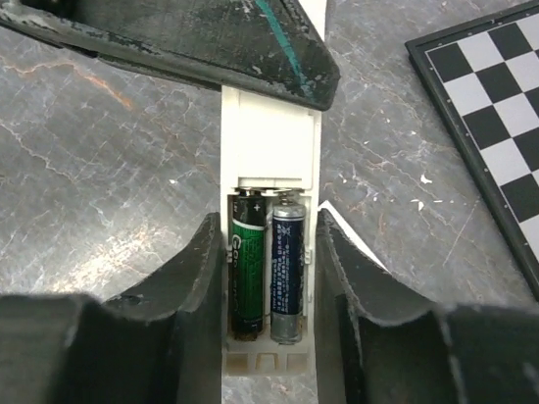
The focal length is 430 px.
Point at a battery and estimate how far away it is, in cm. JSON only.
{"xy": [248, 203], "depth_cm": 12.1}
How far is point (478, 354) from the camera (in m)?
0.031
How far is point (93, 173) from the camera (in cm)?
36.4
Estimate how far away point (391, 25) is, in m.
0.432
